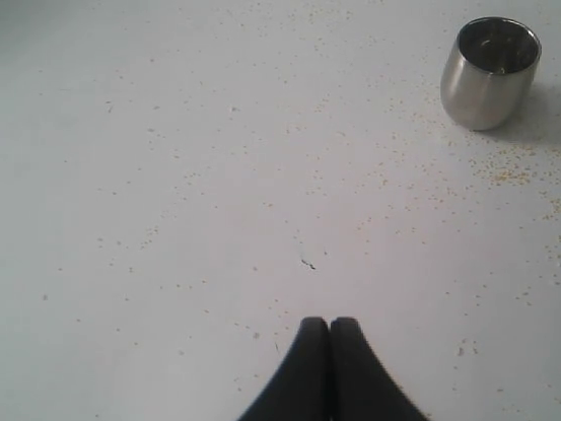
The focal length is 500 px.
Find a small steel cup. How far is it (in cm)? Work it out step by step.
Pixel: (483, 45)
Opposite edges: (448, 58), (528, 88)
Apparent size = √((528 − 448)² + (88 − 58)²) = 85 px
Actual size ≈ 6.9 cm
Depth = focal length × actual size / apparent size = 500 × 6.9 / 85 = 40.6 cm
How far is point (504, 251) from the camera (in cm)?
40.0
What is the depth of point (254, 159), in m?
0.453
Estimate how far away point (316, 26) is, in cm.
53.3
